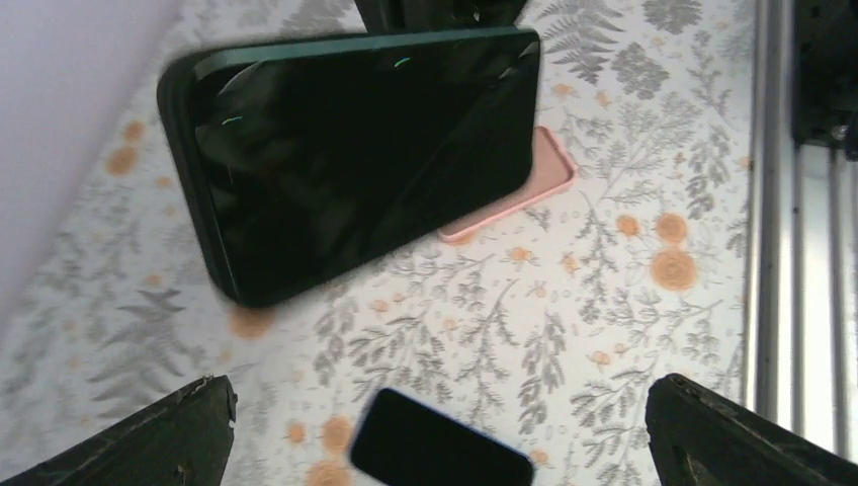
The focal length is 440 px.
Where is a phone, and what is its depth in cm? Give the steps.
Position in the image: (349, 137)
Edges: (345, 36), (370, 260)
Size in the image = sqrt((370 - 345)^2 + (260 - 36)^2) = 225 px
Actual size ≈ 7.0 cm
Depth = focal length * actual size / size in the image = 440 * 7.0 / 225 = 13.7 cm
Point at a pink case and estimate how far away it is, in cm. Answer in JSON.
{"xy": [552, 172], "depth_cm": 43.8}
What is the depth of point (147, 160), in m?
0.508
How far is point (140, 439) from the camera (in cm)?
6.7
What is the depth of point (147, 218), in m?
0.482
